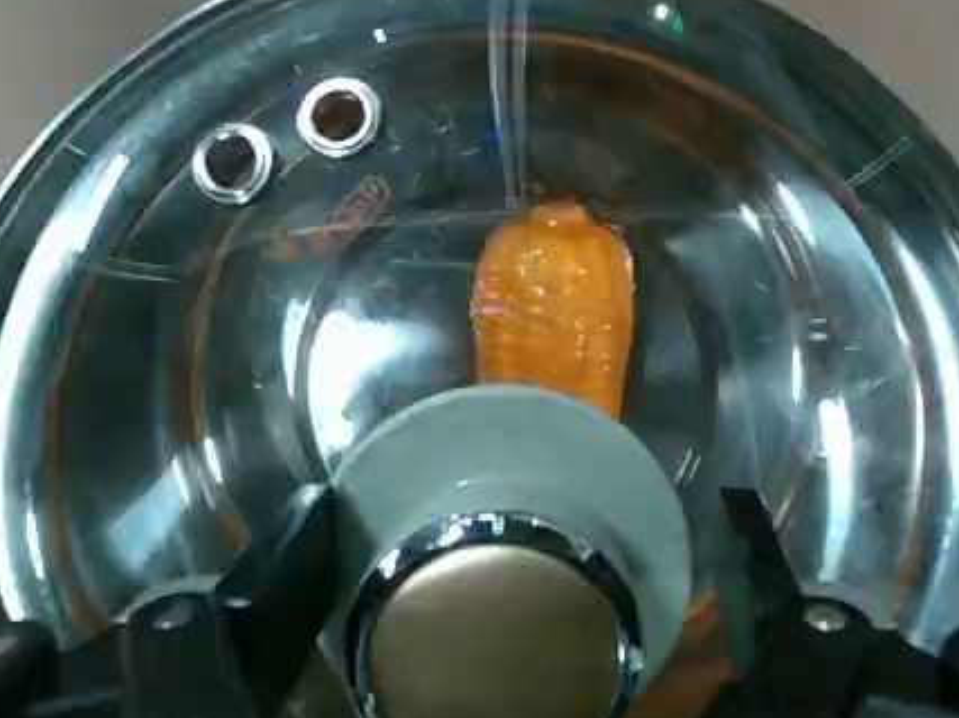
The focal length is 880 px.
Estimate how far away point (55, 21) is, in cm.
30.0
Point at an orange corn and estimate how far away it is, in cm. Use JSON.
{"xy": [553, 306], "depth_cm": 24.2}
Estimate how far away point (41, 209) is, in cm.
17.9
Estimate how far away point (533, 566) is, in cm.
12.2
